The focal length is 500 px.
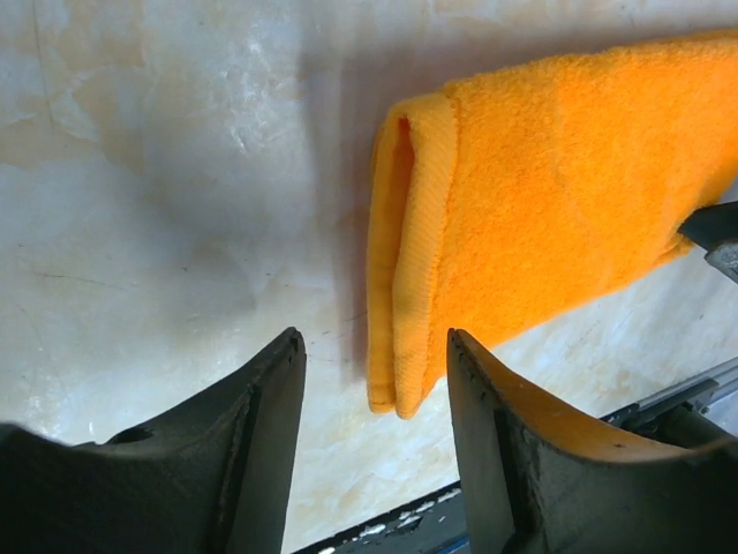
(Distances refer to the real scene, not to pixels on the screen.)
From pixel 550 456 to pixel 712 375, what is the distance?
0.629 metres

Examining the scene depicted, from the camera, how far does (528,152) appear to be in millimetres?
160

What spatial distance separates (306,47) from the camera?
127 millimetres

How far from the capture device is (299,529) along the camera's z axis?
23.9 cm

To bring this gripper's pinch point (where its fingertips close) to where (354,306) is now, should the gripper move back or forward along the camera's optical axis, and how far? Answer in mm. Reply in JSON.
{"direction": "forward", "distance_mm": 33}

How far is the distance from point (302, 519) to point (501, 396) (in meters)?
0.180

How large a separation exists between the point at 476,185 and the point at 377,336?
61 mm

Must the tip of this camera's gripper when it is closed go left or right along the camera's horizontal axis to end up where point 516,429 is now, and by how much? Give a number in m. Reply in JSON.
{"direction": "right", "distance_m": 0.021}

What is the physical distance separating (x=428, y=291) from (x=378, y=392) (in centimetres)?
5.3

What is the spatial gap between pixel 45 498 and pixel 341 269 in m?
0.135

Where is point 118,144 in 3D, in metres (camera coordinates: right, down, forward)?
(-0.057, -0.030, 0.114)

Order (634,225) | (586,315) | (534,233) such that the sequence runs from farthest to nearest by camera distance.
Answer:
(586,315)
(634,225)
(534,233)

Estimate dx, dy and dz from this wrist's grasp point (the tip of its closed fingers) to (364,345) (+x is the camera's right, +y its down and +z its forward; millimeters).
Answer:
(-3, 8, 48)

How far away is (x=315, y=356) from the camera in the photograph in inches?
7.27

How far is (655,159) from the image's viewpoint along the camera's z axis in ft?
0.703

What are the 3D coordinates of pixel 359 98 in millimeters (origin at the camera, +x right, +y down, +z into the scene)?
(-3, -51, 142)

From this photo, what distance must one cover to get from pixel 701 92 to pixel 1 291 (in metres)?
0.254

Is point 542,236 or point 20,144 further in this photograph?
point 542,236

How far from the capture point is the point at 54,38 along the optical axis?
0.323 feet

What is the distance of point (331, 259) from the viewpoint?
0.166m

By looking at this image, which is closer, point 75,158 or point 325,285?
point 75,158

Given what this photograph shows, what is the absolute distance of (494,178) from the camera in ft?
0.516

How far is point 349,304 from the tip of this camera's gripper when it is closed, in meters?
0.034

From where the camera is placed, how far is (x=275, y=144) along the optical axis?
0.443ft

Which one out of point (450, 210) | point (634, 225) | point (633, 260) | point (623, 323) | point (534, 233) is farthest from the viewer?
point (623, 323)

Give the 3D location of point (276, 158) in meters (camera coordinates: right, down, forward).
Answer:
(-0.025, -0.032, 0.137)

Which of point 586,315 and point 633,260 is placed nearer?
point 633,260
